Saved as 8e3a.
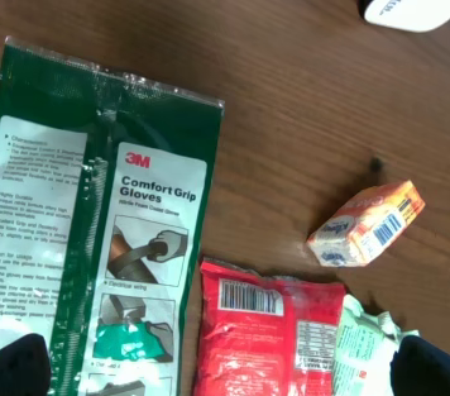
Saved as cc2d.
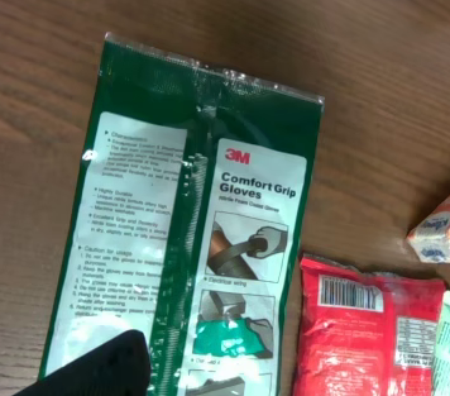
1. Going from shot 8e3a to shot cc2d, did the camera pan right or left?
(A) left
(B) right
A
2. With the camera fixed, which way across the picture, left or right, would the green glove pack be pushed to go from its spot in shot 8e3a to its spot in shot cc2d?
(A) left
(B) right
B
